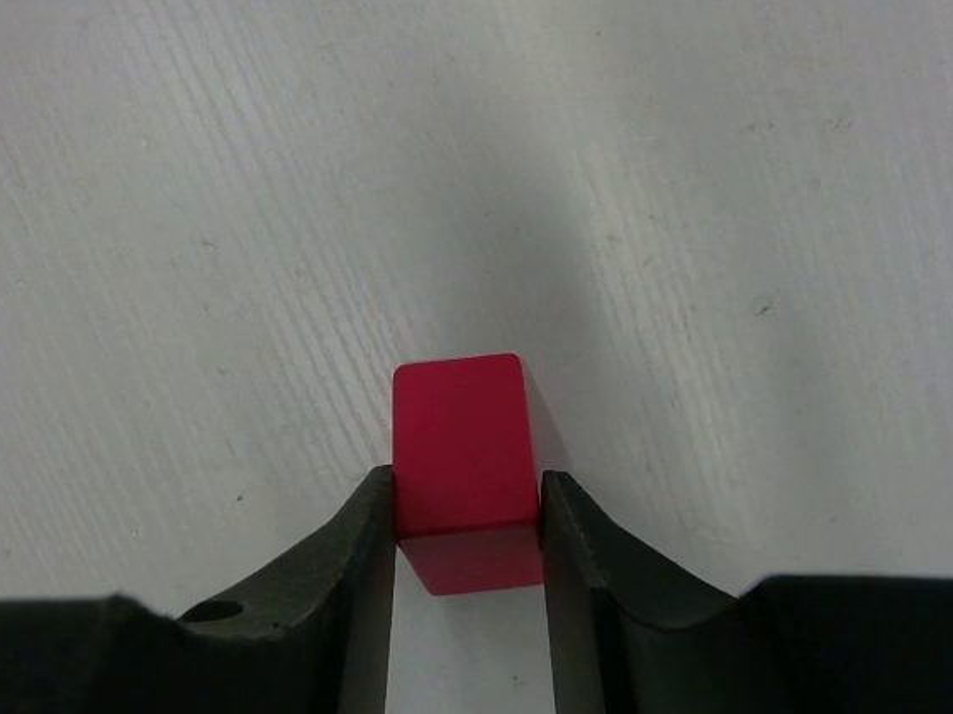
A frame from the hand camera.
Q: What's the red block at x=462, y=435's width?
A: About 2.8 cm.
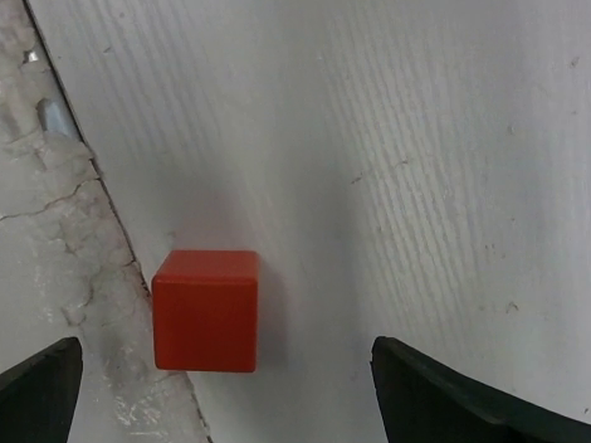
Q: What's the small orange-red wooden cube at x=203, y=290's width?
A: About 3.0 cm.
